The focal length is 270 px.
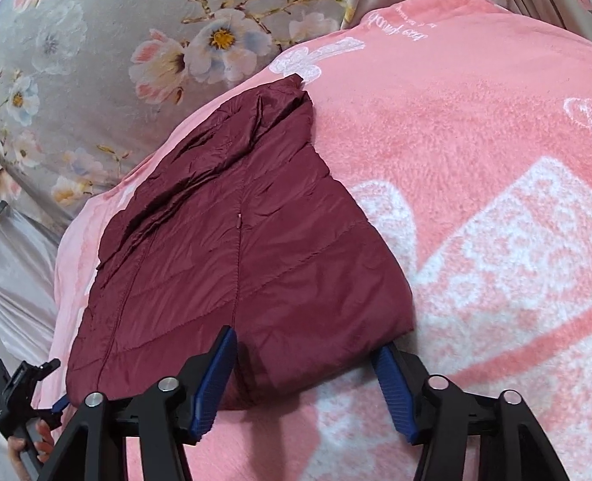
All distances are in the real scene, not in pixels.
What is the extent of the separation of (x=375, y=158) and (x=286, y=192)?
0.071 metres

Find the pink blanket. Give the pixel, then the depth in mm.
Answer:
[496,189], 118 mm

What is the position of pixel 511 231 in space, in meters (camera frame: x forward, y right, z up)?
(0.102, 0.106, 0.007)

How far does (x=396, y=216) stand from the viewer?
5.87 inches

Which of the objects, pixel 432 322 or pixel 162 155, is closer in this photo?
pixel 432 322

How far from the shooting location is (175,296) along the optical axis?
0.196m

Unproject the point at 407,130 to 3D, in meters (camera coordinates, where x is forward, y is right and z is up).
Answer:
(0.187, 0.086, 0.088)

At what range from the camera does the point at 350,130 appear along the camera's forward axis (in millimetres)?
235

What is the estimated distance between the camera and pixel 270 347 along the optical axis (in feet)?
0.384

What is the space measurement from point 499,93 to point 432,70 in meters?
0.104

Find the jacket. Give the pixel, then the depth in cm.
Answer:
(231, 250), 19.1 cm

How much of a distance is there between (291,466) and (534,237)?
159 mm

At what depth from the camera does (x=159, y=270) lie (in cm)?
24.3

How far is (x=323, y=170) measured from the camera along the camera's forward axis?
0.651 feet

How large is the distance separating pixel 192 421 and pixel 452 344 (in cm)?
10.2

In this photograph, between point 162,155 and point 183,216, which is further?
point 162,155

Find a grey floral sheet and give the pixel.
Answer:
(84, 58)

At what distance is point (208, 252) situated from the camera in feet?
0.680

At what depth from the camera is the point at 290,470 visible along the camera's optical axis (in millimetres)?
90

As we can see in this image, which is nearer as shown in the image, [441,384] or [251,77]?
[441,384]
